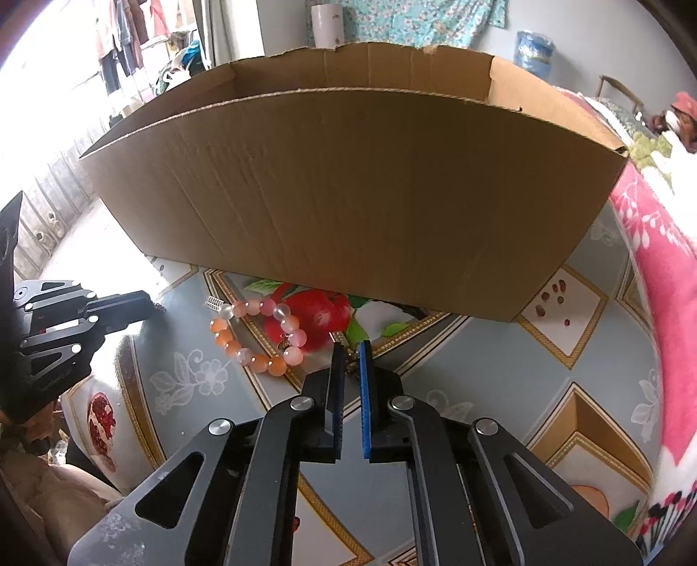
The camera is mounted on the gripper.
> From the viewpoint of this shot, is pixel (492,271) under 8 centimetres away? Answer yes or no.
No
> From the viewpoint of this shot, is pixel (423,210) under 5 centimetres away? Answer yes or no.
No
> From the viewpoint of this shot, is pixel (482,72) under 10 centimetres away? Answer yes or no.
No
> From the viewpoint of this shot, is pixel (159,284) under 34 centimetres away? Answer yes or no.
Yes
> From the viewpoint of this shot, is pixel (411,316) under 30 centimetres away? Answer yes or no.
Yes
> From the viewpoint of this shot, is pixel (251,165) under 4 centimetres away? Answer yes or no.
No
